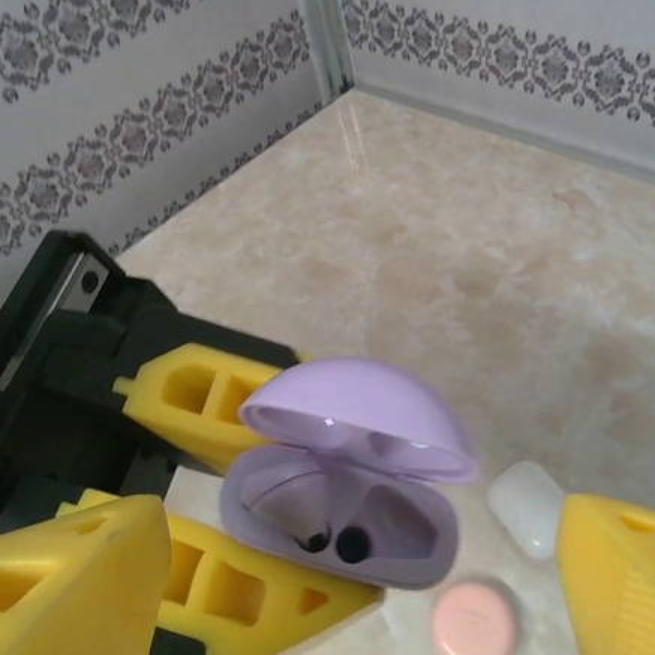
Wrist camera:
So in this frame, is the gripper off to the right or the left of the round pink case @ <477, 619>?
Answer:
left
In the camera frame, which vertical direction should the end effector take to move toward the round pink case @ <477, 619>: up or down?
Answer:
down
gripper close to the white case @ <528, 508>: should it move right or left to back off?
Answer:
left
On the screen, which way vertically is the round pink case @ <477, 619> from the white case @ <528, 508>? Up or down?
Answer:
down
